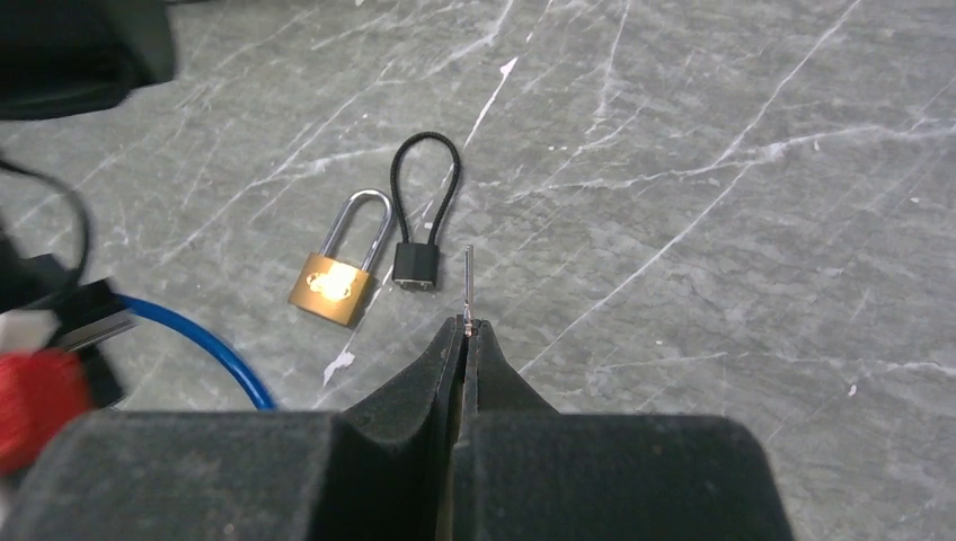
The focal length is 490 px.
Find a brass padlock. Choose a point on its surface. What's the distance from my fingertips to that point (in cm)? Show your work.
Where the fingertips would meet: pixel (467, 330), depth ≈ 14.9 cm
Brass padlock: pixel (333, 282), depth ≈ 38.9 cm
Forward = object depth − fingertip depth = 38.9 − 14.9 = 24.0 cm
Right of the fingertips ≈ -11.7 cm
Down from the fingertips ≈ -0.8 cm
Distance = √(forward² + right² + down²) = √(24.0² + (-11.7)² + (-0.8)²) = 26.7 cm
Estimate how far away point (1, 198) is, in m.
0.48
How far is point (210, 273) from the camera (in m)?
0.42
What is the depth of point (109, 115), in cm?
49.2
